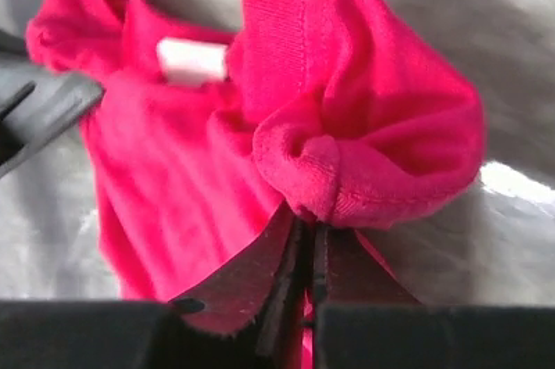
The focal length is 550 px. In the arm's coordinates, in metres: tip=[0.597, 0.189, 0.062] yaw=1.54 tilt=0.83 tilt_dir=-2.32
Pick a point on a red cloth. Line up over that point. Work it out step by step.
Red cloth: pixel (337, 117)
Going straight down, the gripper lands at: (394, 158)
Gap right in the image ≈ 0.006 m, after correcting for the viewing angle (in raw pixels, the point is left of the landing spot)
Gap up in the image ≈ 0.025 m
Image right, in the arm's axes = (cos(yaw), sin(yaw)) = (cos(1.54), sin(1.54)) = (0.031, 1.000)
Image up, in the arm's axes = (-sin(yaw), cos(yaw)) = (-1.000, 0.031)
Move = gap right × image right + gap up × image up = 0.006 × (0.031, 1.000) + 0.025 × (-1.000, 0.031) = (-0.025, 0.007) m
Target = tip + move = (0.597, 0.189) + (-0.025, 0.007) = (0.572, 0.196) m
Distance to move = √((-0.025)² + 0.007²) = 0.026 m
Lined up to begin with (within 0.02 m)? 0.026 ≥ 0.02, so no
